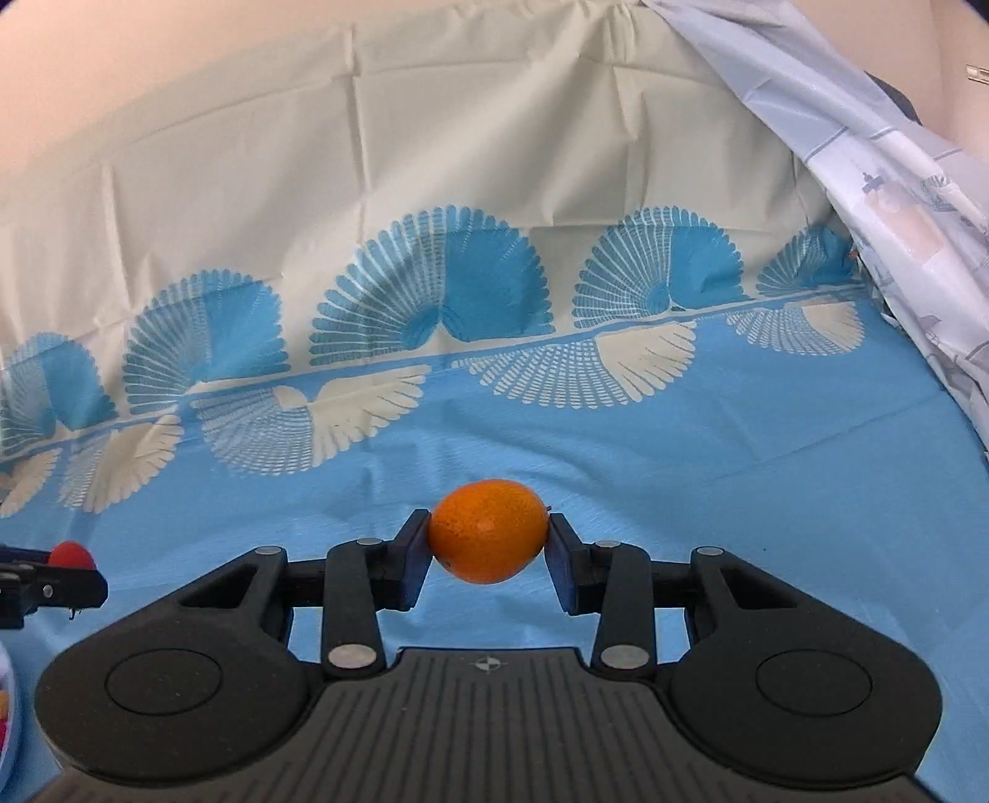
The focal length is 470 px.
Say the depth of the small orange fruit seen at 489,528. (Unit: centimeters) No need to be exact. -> 12 centimeters
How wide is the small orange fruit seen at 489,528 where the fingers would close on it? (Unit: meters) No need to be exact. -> 0.03 meters
